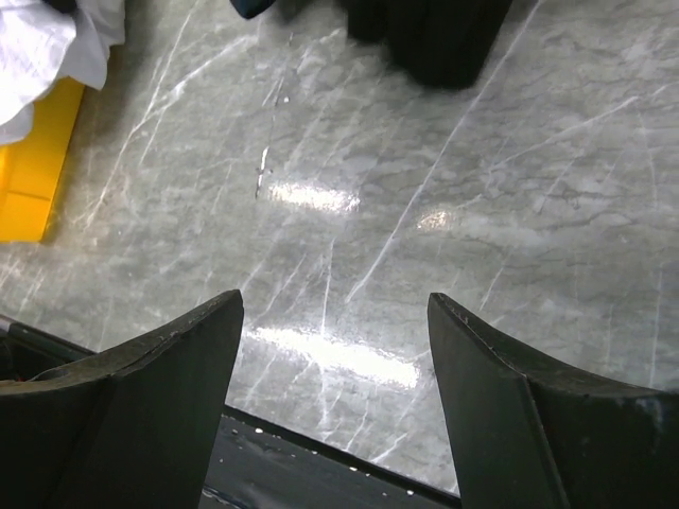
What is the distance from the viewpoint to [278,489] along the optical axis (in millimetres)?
308

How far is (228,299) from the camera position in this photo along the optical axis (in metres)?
0.136

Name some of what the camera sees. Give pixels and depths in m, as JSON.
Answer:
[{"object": "tabletop", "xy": [424, 191], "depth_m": 0.292}]

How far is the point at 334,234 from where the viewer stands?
1.033 ft

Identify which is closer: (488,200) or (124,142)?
(488,200)

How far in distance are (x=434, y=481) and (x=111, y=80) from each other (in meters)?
0.473

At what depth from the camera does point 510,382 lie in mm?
74

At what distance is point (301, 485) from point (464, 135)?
10.85 inches

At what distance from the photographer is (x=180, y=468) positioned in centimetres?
9.7

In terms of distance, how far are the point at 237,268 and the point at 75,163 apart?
0.241 meters

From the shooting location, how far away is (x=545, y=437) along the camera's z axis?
2.38 inches

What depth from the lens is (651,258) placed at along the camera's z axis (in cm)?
23.8

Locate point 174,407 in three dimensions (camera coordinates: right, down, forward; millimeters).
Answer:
(-39, 35, 94)

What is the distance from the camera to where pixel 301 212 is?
0.327 metres

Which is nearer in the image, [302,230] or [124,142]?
[302,230]

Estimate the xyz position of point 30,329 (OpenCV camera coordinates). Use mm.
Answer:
(-336, 81, 436)

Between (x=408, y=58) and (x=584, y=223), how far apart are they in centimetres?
16.8

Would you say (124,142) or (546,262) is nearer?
(546,262)
